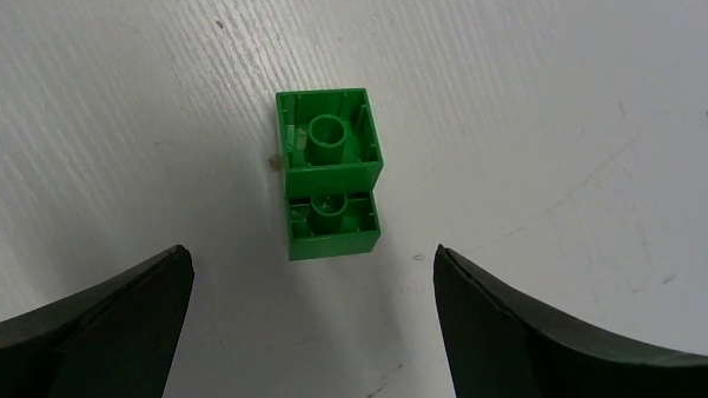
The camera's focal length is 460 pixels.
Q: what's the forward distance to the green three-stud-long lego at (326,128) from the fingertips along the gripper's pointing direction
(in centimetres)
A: 3.9 centimetres.
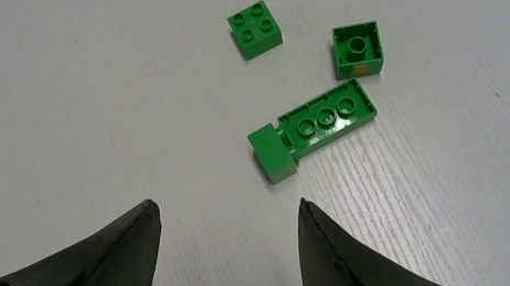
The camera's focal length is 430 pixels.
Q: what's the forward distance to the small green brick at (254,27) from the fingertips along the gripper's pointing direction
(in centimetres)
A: 20.7 centimetres.
